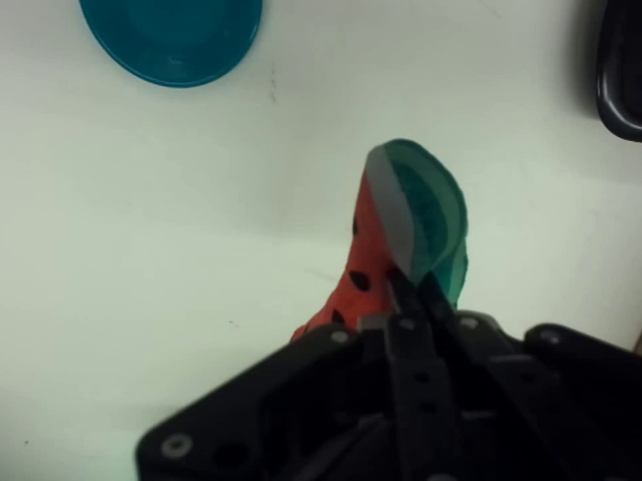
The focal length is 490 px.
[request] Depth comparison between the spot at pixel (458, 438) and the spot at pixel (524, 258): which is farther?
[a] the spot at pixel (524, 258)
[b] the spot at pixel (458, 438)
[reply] [a]
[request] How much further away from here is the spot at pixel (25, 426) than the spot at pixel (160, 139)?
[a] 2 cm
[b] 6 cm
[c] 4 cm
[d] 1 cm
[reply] [b]
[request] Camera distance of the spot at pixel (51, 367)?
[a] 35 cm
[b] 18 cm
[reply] [a]
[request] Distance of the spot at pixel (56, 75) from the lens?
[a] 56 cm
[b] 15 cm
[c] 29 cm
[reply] [c]
